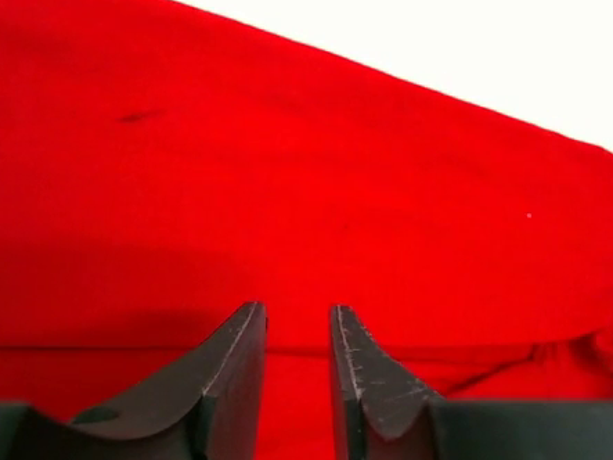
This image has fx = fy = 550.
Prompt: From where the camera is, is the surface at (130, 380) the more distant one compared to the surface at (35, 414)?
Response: Yes.

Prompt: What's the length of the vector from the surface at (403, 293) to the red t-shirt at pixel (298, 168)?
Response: 77mm.

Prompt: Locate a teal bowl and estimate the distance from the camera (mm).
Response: Teal bowl not visible.

